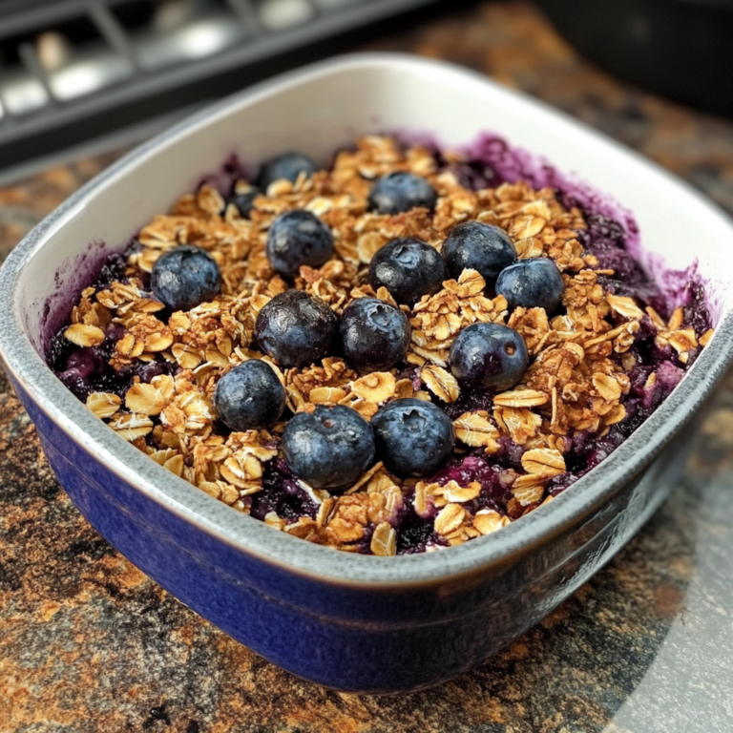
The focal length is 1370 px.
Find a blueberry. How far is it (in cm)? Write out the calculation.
Pixel: (328, 447)
Opposite edges: (282, 445), (373, 449)
Apparent span = √((373 - 282)² + (449 - 445)²) = 91 px
Actual span ≈ 1.6 cm
Distance = focal length × actual span / apparent span = 1370 × 1.6 / 91 = 24.1 cm
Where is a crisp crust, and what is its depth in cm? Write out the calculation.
Pixel: (227, 332)
Opposite edges: (65, 332), (700, 346)
Apparent span = √((700 - 65)² + (346 - 332)²) = 635 px
Actual span ≈ 12.5 cm
Distance = focal length × actual span / apparent span = 1370 × 12.5 / 635 = 27.0 cm
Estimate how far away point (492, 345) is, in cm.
25.8
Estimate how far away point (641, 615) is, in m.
0.28
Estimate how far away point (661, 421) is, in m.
0.24
